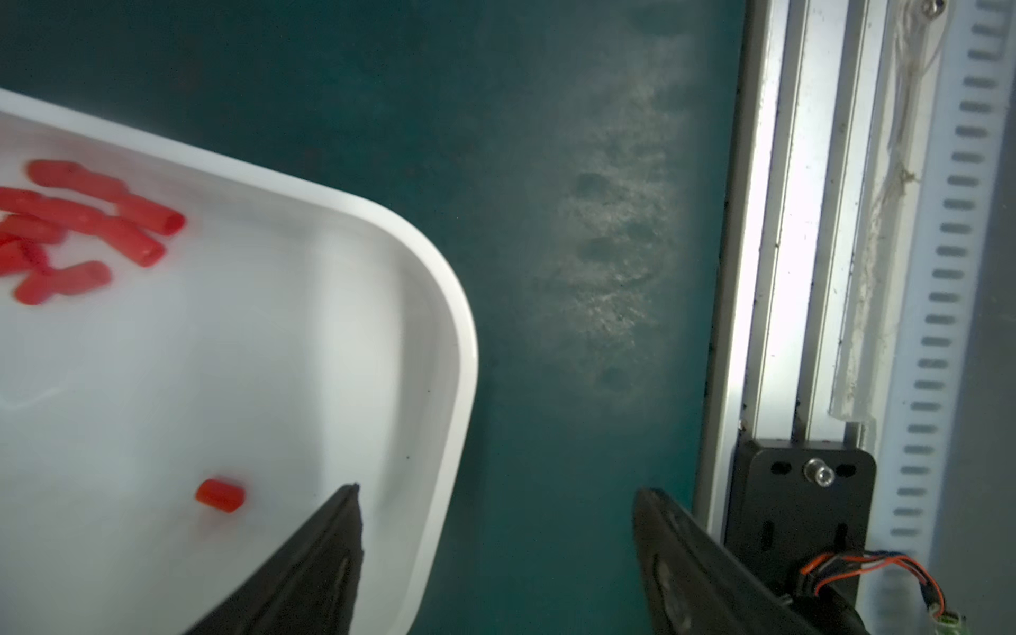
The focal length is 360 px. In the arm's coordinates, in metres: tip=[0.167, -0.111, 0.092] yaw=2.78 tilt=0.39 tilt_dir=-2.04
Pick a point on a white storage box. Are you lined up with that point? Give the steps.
White storage box: pixel (273, 362)
Spot straight below the gripper: (496, 403)
Gap right in the picture ≈ -0.108 m
Gap up in the picture ≈ 0.021 m
Picture right, in the arm's axes = (cos(yaw), sin(yaw)) = (cos(2.78), sin(2.78)) = (-0.935, 0.354)
Picture up, in the arm's axes = (-sin(yaw), cos(yaw)) = (-0.354, -0.935)
Move = gap right × picture right + gap up × picture up = -0.108 × (-0.935, 0.354) + 0.021 × (-0.354, -0.935) = (0.094, -0.058) m
Goal = tip + move = (0.167, -0.111) + (0.094, -0.058) = (0.261, -0.169) m
Distance to move = √(0.094² + (-0.058)²) = 0.110 m
Lined up (within 0.02 m)? 0.110 ≥ 0.02, so no
